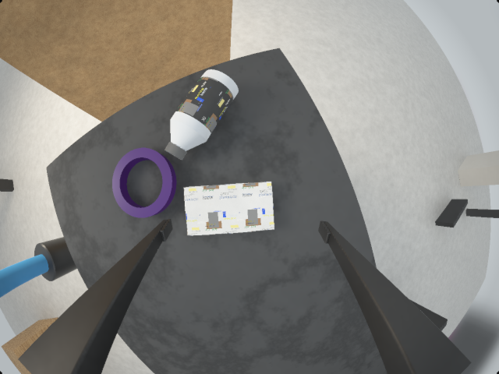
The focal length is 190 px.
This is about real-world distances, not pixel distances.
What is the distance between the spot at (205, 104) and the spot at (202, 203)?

137 millimeters

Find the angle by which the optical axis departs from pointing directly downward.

6 degrees

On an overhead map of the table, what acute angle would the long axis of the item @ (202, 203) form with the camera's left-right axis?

4 degrees

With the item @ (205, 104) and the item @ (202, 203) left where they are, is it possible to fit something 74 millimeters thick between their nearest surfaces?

No

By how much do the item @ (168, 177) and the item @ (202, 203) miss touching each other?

17 millimeters

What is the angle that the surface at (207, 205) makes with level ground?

0 degrees

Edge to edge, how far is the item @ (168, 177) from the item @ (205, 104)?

10 millimeters

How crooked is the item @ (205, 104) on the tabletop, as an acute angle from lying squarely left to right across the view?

61 degrees

